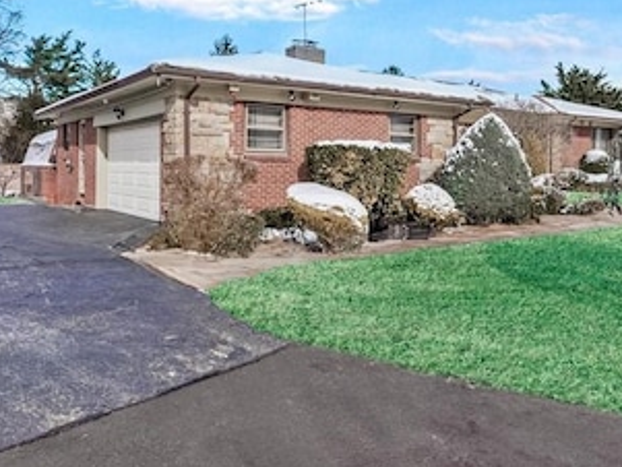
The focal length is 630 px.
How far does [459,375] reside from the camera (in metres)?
4.52

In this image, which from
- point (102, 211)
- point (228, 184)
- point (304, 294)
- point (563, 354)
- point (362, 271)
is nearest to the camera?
point (563, 354)

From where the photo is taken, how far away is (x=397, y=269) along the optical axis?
326 inches

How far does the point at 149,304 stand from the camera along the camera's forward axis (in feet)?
21.3

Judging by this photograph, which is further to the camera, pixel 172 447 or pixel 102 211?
pixel 102 211

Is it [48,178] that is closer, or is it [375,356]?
[375,356]

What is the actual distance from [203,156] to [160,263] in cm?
274

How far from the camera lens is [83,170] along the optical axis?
1757 centimetres

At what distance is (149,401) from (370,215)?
26.7ft

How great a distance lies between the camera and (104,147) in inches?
644

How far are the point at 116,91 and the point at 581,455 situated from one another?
12544 mm

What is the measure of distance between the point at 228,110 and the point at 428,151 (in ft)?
17.4

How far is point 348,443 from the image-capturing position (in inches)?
140

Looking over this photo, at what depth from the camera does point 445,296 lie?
6.82m

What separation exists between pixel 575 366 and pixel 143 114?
11017mm

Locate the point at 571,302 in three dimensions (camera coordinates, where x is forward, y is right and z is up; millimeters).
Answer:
(6520, 2708, -702)

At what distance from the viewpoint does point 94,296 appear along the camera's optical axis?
6.81 m

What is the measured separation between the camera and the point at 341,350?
201 inches

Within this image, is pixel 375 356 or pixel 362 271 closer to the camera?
pixel 375 356

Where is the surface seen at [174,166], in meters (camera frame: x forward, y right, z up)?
(9.92, -2.10, 1.07)

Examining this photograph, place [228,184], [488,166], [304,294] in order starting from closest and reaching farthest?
[304,294] < [228,184] < [488,166]

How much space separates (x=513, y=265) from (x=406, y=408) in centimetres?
499

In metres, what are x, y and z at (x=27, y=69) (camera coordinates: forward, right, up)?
(37.00, -16.38, 9.65)
